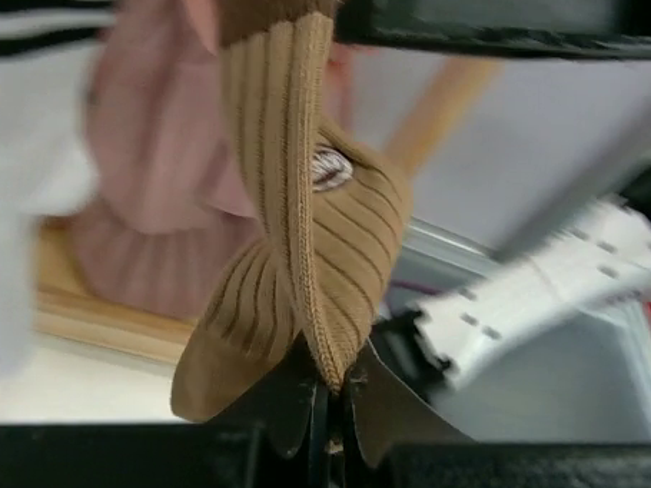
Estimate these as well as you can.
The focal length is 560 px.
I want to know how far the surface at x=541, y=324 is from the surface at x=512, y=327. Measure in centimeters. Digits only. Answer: 2.5
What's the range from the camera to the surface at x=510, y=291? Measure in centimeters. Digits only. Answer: 43.7
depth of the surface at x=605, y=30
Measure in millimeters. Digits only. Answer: 147
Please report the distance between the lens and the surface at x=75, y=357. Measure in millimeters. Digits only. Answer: 467
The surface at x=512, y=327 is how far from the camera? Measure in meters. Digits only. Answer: 0.429
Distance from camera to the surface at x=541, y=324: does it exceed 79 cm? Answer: No
